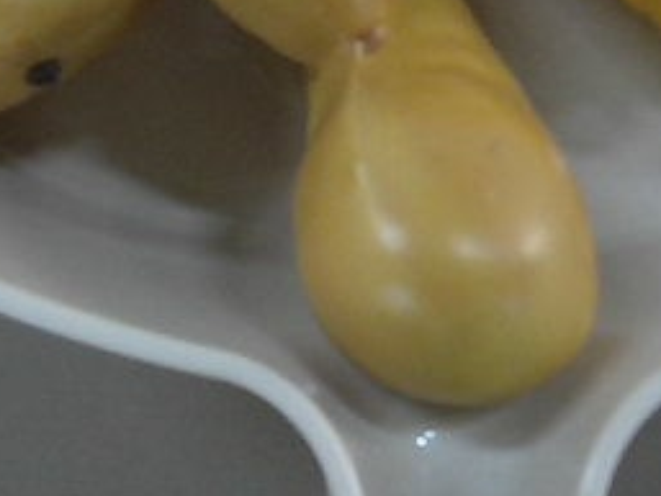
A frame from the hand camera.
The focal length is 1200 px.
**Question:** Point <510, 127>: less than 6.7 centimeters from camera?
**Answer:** No.

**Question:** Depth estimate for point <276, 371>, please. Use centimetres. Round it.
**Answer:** About 14 centimeters.

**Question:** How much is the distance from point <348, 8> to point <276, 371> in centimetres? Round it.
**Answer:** About 5 centimeters.

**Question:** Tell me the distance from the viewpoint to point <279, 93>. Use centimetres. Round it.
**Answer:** About 18 centimeters.

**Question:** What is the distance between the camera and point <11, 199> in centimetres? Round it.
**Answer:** About 16 centimeters.

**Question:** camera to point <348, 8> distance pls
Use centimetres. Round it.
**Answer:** About 15 centimeters.

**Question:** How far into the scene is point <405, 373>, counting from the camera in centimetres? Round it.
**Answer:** About 14 centimeters.

